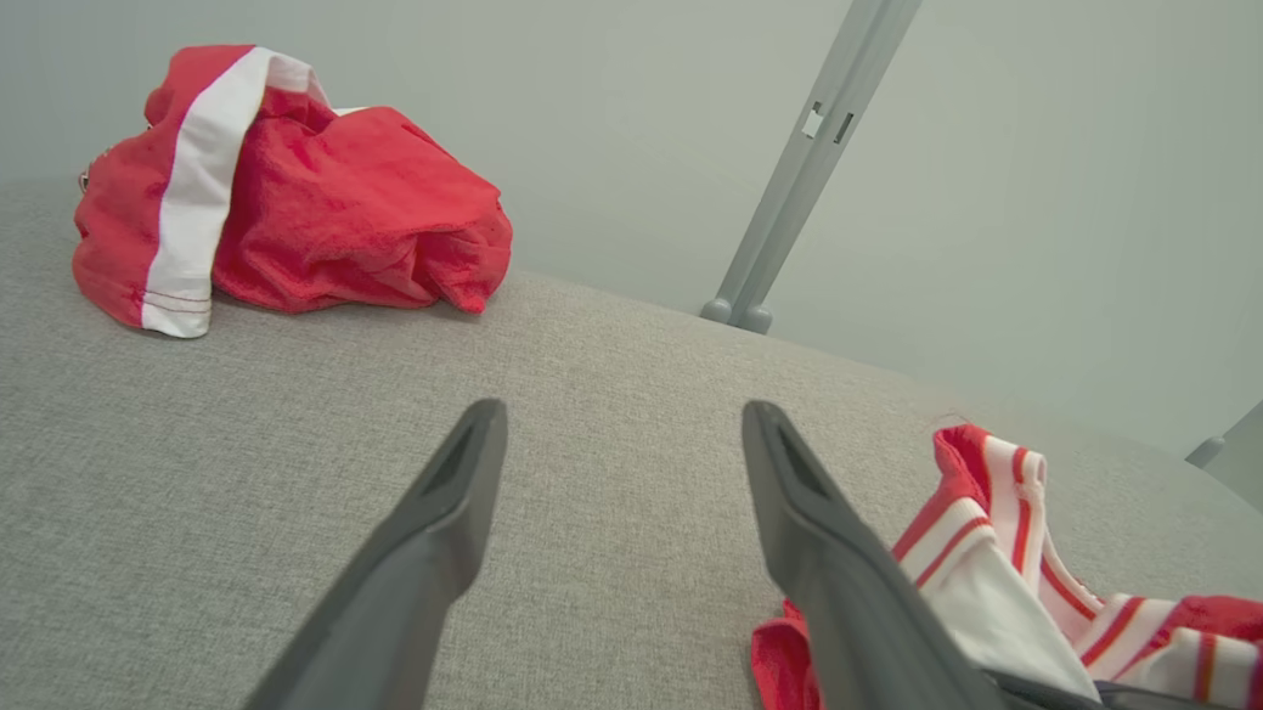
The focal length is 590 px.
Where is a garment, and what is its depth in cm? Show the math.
Location: (294, 201)
Edge pixels: (275, 52), (297, 311)
Span in pixels = sqrt((297 - 275)^2 + (311 - 52)^2) = 260 px
Physical span ≈ 12.3 cm
Distance from the camera = focal length * physical span / span in pixels = 590 * 12.3 / 260 = 27.9 cm
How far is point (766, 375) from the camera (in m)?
0.389
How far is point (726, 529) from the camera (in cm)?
26.4
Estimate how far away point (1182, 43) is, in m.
0.603
